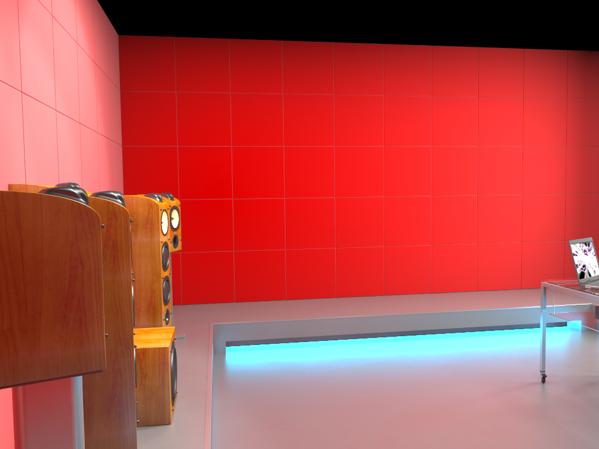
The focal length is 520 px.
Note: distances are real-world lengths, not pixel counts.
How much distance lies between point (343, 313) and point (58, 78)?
2.83 meters

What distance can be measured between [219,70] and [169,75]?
0.46 meters

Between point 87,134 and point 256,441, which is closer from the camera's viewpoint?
point 256,441

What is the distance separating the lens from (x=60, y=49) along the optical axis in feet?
9.50

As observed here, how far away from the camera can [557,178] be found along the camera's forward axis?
5.48 m

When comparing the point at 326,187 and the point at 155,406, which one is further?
the point at 326,187

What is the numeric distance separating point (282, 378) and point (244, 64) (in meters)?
2.91

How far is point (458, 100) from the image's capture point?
5254mm

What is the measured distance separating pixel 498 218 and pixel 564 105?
139cm

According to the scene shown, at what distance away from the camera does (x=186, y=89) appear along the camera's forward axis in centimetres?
482

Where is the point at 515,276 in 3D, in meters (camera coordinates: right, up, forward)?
(2.27, -0.54, 5.46)

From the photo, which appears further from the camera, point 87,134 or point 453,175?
point 453,175

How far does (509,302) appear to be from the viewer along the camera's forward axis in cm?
483

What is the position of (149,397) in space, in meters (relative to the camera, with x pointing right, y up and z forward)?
(-0.67, -0.78, 2.32)

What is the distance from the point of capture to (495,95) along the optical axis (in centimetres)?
531

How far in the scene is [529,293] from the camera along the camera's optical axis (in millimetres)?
5263

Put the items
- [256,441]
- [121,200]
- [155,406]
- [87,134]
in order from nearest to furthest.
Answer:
1. [121,200]
2. [155,406]
3. [256,441]
4. [87,134]

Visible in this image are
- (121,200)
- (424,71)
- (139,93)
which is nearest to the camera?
(121,200)

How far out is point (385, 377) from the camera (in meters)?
3.60

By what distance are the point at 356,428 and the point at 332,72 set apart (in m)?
3.40

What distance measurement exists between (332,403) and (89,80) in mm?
2676

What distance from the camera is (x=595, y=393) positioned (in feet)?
10.8

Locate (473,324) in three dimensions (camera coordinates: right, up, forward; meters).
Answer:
(1.53, -0.88, 4.55)
